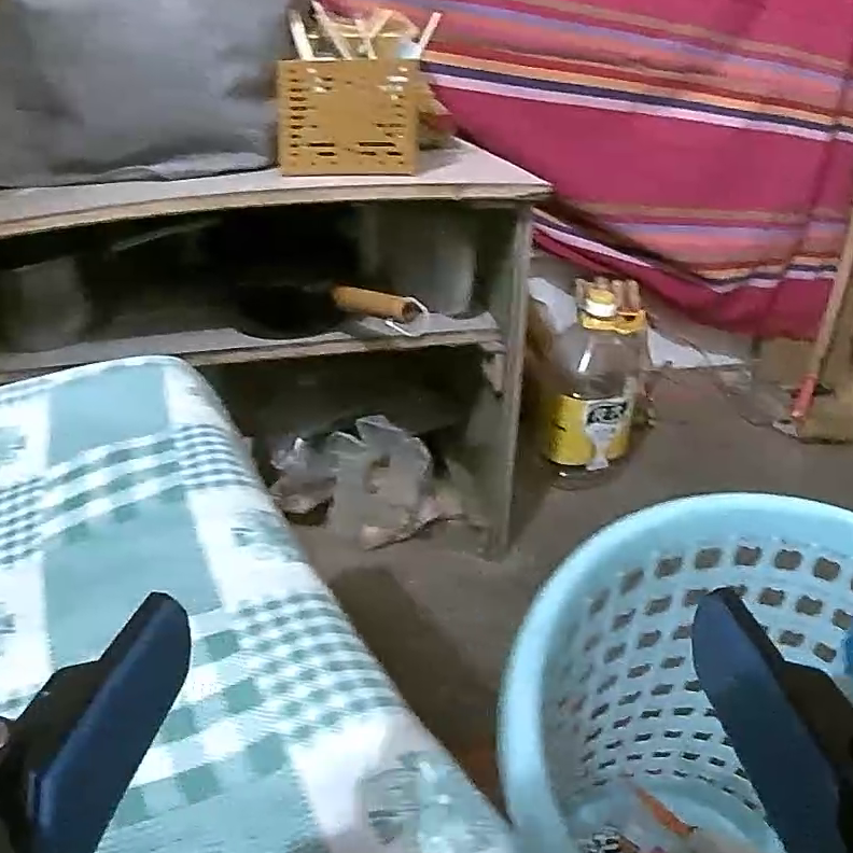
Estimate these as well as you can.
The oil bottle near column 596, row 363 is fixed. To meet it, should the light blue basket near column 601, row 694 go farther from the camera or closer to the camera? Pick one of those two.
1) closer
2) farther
2
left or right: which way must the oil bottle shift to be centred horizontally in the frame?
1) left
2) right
1
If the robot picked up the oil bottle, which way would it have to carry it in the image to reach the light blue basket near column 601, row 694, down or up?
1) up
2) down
2
